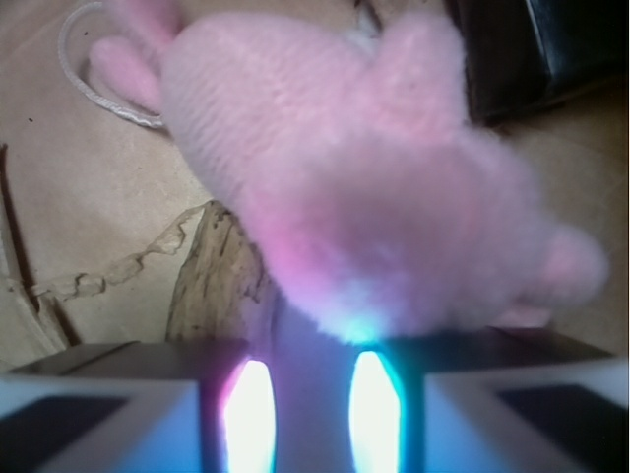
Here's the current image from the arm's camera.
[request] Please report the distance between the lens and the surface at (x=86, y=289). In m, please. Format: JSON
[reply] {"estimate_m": 0.079}
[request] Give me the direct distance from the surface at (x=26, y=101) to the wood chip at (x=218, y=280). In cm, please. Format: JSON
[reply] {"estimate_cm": 6.9}
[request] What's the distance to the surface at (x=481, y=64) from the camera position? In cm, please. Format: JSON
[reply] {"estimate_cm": 6.6}
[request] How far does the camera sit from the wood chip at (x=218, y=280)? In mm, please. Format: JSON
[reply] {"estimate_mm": 72}
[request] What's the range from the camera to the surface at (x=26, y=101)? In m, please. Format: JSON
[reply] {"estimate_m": 0.077}
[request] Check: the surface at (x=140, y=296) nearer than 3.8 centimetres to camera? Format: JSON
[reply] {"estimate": false}
